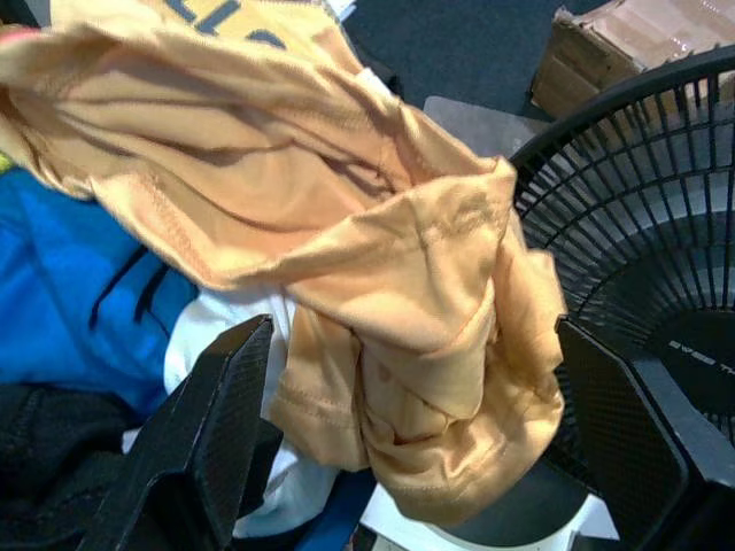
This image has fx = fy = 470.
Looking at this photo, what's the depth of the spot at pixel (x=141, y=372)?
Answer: 0.145 m from the camera.
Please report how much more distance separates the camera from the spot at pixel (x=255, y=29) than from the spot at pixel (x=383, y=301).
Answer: Approximately 0.047 m.
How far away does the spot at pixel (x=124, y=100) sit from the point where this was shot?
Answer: It's 0.145 m away.
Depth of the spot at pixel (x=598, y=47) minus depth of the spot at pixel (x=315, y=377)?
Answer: The spot at pixel (x=598, y=47) is farther by 0.640 m.
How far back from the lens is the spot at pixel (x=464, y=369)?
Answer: Looks like 0.131 m.
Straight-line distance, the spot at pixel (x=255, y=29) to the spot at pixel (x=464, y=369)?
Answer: Roughly 0.147 m in a straight line.
